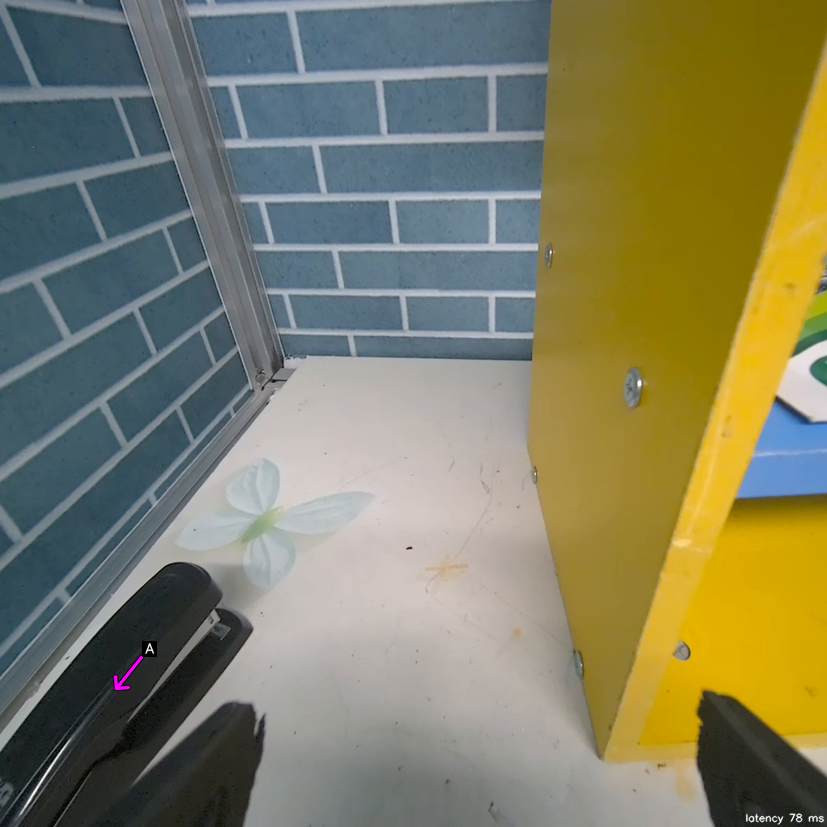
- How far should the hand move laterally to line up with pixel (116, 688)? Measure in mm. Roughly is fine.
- left: 136 mm
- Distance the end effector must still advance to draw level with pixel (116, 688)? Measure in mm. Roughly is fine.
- 55 mm
